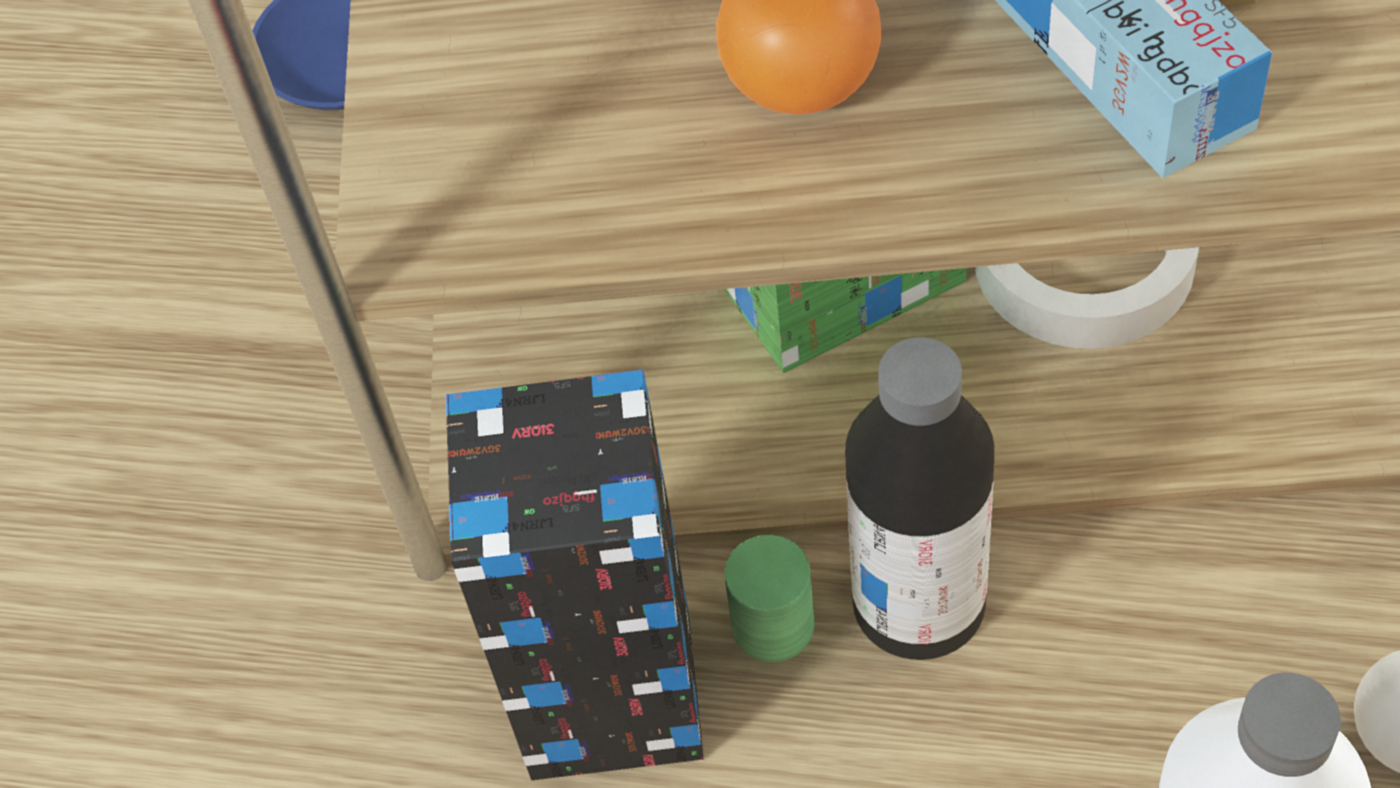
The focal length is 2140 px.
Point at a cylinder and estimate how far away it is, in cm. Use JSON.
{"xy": [770, 597], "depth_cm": 86.9}
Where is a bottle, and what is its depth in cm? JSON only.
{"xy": [919, 505], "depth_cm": 79.8}
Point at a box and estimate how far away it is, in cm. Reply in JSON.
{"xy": [574, 572], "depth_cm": 74.5}
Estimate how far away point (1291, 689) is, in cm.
67.4
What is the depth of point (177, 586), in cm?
95.1
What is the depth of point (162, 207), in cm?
107.5
